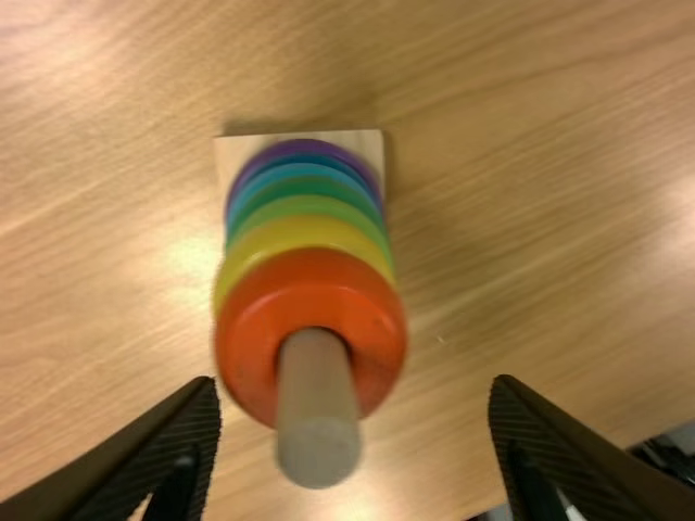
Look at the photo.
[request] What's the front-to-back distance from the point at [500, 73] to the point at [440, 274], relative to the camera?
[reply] 3.6 centimeters.
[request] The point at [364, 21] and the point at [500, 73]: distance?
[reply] 7.8 centimeters.
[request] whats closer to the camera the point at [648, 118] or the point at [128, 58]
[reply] The point at [128, 58].
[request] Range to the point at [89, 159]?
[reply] 21.9 centimeters.
